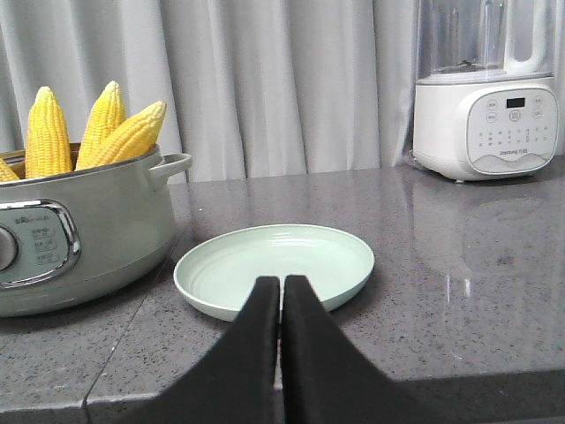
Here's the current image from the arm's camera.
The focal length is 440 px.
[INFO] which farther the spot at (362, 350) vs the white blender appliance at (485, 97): The white blender appliance at (485, 97)
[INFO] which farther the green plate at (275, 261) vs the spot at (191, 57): The spot at (191, 57)
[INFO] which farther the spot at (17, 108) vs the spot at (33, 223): The spot at (17, 108)
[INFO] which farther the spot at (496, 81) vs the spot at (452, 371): The spot at (496, 81)
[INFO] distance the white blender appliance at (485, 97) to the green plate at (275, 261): 43 cm
